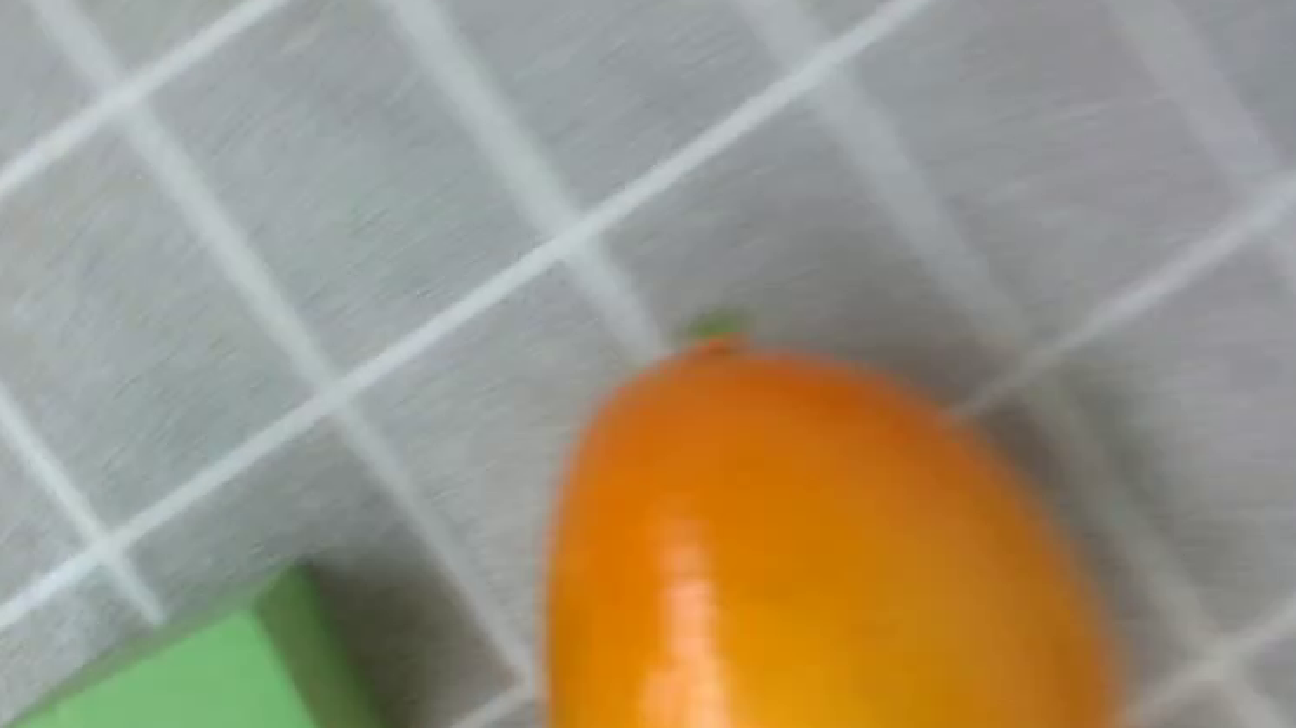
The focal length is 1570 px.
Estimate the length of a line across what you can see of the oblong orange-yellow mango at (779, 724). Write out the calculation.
Physical size ≈ 6.5 cm
Opposite edges: (548, 724), (1117, 724)
Apparent size = 1117 - 548 = 569 px
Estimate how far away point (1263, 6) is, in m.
0.210
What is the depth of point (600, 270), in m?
0.214
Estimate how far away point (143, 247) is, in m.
0.215
